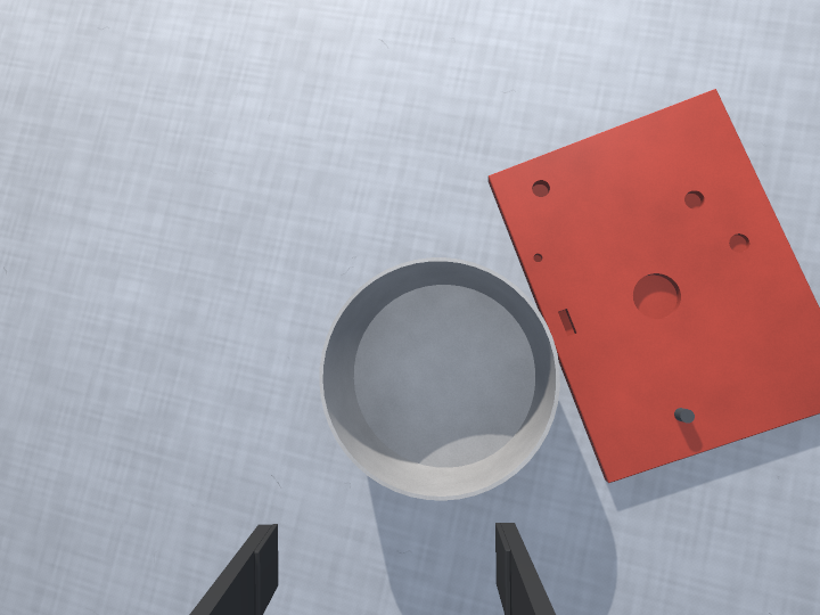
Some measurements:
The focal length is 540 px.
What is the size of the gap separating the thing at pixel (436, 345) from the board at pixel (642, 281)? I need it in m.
about 0.009 meters
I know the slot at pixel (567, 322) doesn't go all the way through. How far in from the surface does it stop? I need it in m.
about 0.006 meters
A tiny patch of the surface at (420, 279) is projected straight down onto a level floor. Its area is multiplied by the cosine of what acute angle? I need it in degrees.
about 83°
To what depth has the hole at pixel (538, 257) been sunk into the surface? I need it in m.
about 0.005 meters
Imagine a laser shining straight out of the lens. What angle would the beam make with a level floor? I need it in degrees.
about 81°
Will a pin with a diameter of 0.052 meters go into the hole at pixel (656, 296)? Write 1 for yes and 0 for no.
0
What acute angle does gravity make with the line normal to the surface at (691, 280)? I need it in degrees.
about 0°
